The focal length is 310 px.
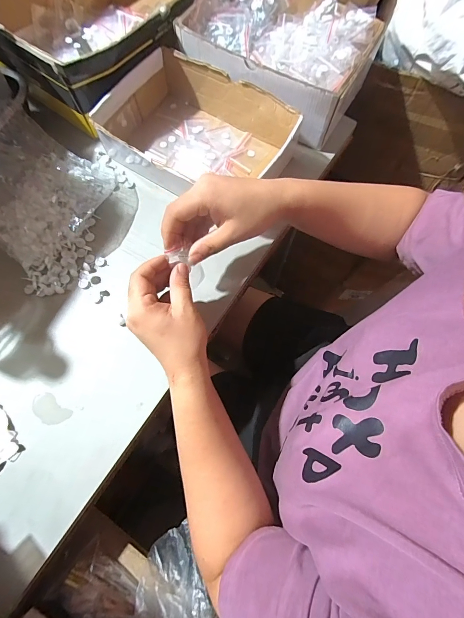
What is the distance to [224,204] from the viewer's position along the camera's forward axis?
28.8 centimetres

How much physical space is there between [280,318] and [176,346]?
2.510 feet

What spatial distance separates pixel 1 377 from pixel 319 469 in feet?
1.186

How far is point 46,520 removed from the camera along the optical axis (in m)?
0.322

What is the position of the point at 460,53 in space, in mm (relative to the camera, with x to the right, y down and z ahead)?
(276, -309, 363)

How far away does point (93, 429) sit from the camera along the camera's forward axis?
348 mm

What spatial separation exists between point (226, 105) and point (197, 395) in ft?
1.388

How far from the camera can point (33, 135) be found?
409mm

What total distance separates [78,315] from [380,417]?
1.156 feet

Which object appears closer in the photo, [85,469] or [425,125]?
[85,469]

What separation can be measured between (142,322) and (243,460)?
0.177m

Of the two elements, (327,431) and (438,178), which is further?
(438,178)

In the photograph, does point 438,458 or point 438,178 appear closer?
point 438,458

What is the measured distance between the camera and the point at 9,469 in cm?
33.5

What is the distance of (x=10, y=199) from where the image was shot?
40.4cm

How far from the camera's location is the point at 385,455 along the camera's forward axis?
0.225 m

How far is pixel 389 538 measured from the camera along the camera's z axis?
0.167 m

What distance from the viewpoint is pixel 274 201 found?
11.76 inches

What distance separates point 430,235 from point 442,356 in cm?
14.2

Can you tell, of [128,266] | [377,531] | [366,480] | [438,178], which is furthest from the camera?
[438,178]

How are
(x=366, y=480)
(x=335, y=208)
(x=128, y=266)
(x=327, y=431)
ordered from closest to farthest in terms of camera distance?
(x=366, y=480) < (x=327, y=431) < (x=335, y=208) < (x=128, y=266)

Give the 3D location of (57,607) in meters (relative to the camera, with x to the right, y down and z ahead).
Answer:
(-0.194, 0.333, 0.350)

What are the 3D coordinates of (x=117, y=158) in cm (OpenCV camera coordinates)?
(-16.8, -22.2, 45.3)
